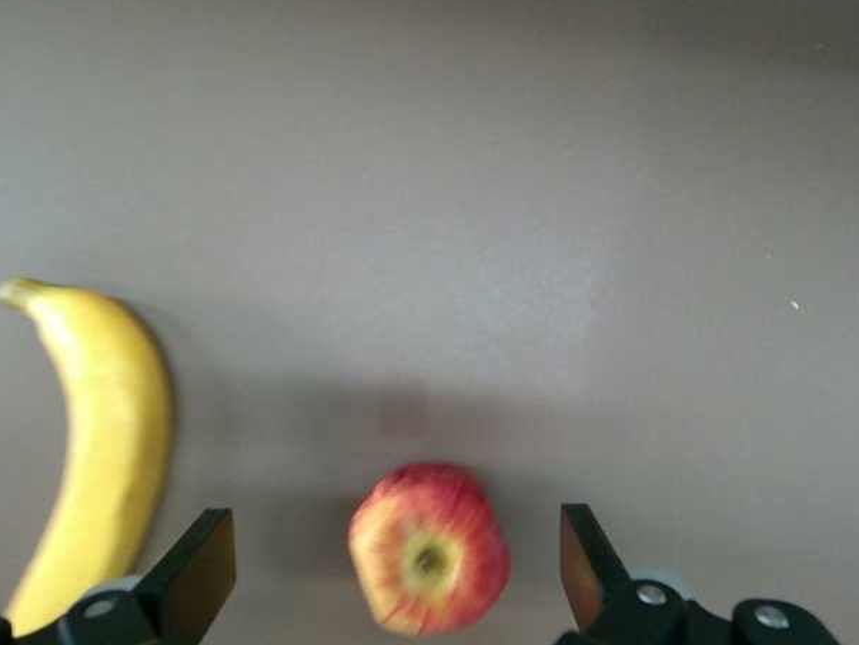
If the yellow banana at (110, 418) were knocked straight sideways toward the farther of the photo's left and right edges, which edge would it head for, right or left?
Right.
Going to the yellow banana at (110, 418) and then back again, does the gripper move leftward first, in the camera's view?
Yes.
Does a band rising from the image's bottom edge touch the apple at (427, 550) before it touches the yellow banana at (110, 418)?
Yes.
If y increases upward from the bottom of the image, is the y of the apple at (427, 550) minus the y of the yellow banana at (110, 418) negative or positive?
Negative.
